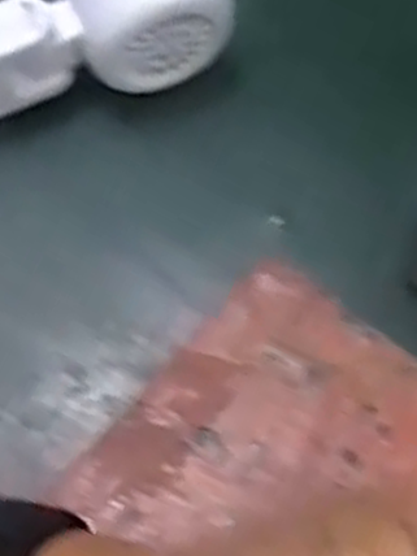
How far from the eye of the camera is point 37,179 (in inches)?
16.66

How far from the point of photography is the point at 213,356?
1.117 ft

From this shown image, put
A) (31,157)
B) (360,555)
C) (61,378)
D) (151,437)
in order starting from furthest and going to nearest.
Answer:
(31,157) > (61,378) > (151,437) > (360,555)

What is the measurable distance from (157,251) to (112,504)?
0.15 meters

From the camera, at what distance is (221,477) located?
1.047ft

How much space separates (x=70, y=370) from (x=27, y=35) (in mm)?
125

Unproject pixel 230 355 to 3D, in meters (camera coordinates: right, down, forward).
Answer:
(0.007, 0.026, 0.341)

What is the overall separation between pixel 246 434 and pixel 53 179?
15.3 cm

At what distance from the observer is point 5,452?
0.36m

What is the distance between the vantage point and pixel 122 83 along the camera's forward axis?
0.41 meters

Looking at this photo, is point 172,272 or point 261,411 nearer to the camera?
point 261,411

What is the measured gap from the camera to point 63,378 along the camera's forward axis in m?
0.38

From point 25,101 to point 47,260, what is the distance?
0.07 m

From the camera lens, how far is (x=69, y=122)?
1.380ft

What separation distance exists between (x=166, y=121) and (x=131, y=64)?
0.04 meters

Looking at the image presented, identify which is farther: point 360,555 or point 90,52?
point 90,52

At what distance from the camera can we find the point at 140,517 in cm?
31.7

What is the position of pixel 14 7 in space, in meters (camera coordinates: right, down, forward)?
(-0.072, -0.100, 0.384)

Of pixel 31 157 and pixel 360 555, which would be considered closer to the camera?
pixel 360 555

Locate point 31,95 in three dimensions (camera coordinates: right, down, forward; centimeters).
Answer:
(-7.0, -7.2, 40.7)

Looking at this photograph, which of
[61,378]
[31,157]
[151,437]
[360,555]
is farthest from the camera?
[31,157]

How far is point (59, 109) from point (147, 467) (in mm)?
164

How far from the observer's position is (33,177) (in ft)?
1.39
